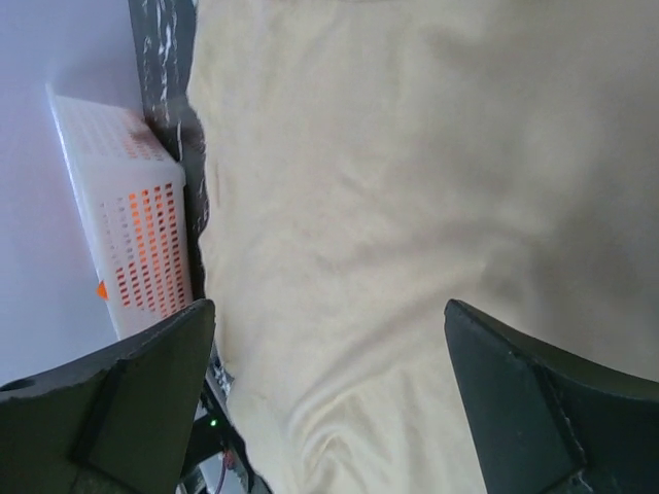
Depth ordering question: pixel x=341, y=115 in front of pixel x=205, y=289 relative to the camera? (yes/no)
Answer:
yes
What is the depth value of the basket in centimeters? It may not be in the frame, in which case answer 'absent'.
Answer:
44.6 centimeters
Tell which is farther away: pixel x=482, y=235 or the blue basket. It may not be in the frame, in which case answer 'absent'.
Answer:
absent
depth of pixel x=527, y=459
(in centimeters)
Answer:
8.6 centimeters
